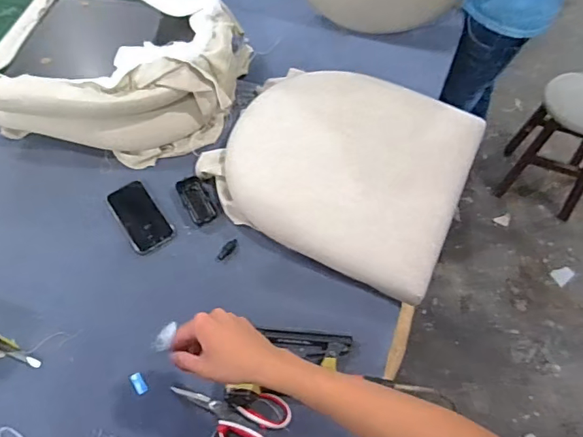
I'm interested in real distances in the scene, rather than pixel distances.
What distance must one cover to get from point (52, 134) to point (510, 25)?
114.9cm

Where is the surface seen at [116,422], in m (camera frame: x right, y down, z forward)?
(-0.272, 0.316, 0.723)

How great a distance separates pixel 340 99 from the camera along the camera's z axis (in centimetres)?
96.0

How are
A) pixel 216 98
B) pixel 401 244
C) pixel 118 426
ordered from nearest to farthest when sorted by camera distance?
pixel 118 426
pixel 401 244
pixel 216 98

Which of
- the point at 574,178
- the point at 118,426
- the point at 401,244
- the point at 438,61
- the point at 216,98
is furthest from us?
the point at 574,178

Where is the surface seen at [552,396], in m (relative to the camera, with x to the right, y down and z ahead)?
(0.784, 0.536, 1.426)

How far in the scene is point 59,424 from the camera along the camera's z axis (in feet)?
2.38

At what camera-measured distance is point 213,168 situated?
0.95 m

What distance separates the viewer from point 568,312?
1.60 meters

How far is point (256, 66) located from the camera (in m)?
1.21

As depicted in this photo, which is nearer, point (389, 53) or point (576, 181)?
point (389, 53)

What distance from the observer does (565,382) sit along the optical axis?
1.45 metres

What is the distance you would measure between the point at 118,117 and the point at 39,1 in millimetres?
404

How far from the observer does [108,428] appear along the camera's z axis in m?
0.72

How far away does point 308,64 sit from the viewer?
4.139ft

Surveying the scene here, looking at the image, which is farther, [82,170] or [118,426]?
[82,170]

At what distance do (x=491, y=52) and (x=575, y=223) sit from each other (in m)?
0.86

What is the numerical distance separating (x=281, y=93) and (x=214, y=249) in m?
0.37

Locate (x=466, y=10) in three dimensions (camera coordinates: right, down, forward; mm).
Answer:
(468, -556, 1290)

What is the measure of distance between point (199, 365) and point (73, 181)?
617 mm

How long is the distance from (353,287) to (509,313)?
40.57 inches

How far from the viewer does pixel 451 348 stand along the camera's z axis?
154.4 cm

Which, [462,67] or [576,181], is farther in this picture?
[576,181]
